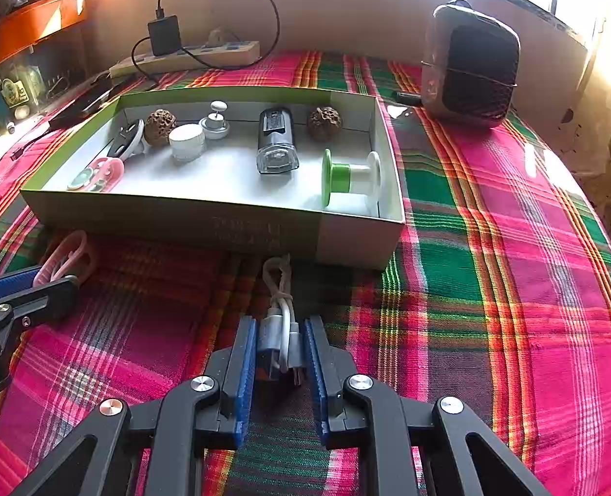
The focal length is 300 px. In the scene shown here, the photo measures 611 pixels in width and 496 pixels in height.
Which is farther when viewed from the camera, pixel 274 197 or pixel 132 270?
pixel 274 197

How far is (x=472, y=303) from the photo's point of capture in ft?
0.463

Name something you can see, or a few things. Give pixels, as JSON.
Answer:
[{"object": "coiled white cable", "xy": [278, 328]}]

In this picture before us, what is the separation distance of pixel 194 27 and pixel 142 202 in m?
0.495

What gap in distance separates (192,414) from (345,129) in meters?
0.236

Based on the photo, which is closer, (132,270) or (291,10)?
(132,270)

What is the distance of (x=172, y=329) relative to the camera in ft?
0.409

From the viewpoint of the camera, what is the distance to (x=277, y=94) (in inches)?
8.74

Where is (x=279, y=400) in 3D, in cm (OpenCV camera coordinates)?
(-0.9, 6.1, 10.9)

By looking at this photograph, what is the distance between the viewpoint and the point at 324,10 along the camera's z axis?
39.0cm

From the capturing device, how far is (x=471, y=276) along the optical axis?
153mm

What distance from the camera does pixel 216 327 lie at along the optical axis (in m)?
0.127

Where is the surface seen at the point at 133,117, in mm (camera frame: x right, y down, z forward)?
(-166, -131, 240)

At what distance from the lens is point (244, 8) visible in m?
0.391

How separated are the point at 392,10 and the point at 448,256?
0.462 meters

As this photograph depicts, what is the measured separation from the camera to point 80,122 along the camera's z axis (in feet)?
0.878

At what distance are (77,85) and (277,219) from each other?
1.981 feet

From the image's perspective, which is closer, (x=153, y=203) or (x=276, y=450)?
(x=276, y=450)
